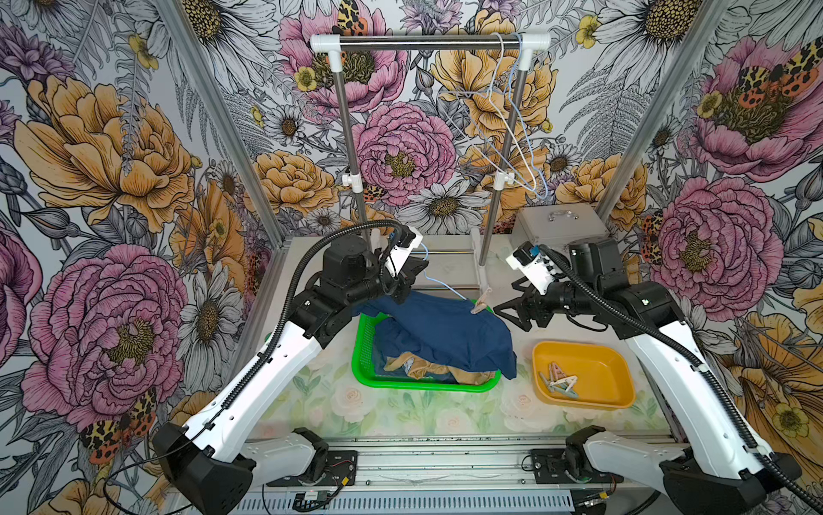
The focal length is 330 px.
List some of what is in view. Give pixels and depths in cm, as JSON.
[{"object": "pink clothespin on blue shirt", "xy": [557, 372], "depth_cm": 88.7}, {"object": "tan t-shirt", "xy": [416, 368], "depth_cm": 80.4}, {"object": "metal clothes rack", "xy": [334, 43], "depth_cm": 59.0}]
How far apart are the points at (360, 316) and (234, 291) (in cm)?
41.2
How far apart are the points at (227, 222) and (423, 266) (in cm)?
65.7
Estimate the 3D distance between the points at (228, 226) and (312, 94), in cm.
44.9
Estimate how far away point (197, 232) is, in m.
0.827
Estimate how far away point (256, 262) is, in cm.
112.9
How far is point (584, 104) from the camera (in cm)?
90.5
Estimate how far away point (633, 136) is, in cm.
97.2
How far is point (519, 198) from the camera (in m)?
1.152
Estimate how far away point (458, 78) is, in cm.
85.3
